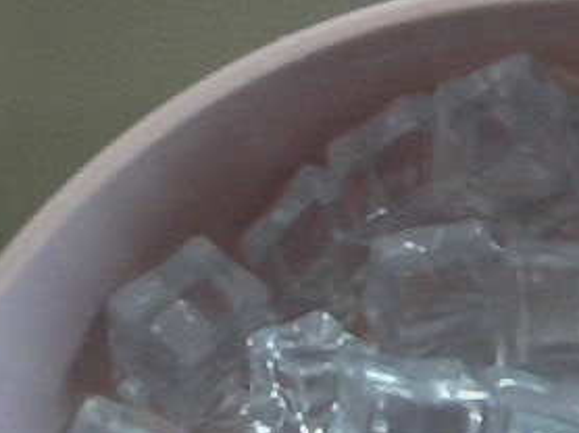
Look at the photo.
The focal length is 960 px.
Seen from the camera, the spot at (205,384) lies at a depth of 0.184 m.
Seen from the camera, the spot at (517,255) lies at a depth of 0.177 m.
Seen from the camera, the spot at (167,155) lies at a depth of 0.139 m.
